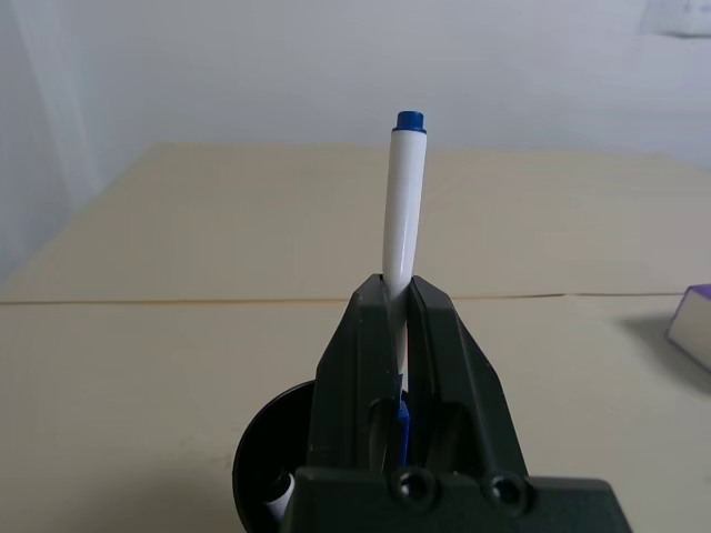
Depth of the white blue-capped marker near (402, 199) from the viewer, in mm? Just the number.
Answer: 121
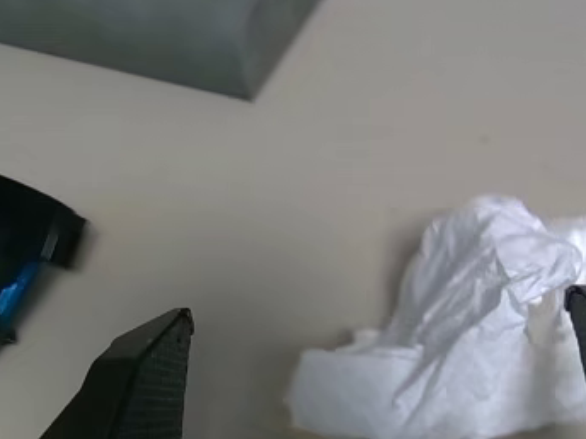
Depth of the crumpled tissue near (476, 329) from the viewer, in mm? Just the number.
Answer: 138
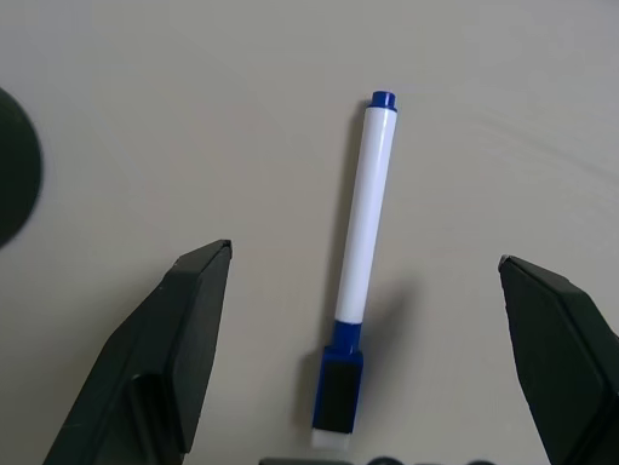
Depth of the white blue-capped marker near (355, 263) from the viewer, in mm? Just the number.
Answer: 159
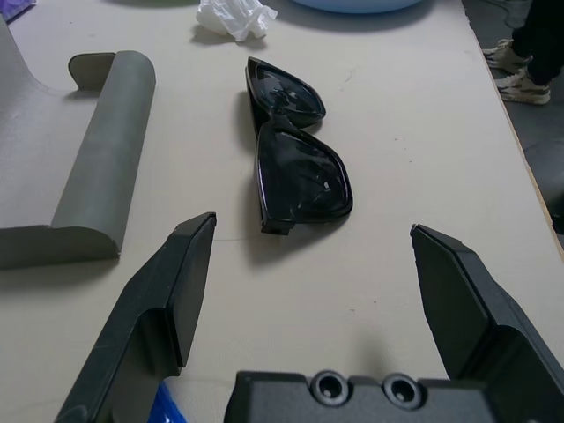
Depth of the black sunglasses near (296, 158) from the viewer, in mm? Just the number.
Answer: 190
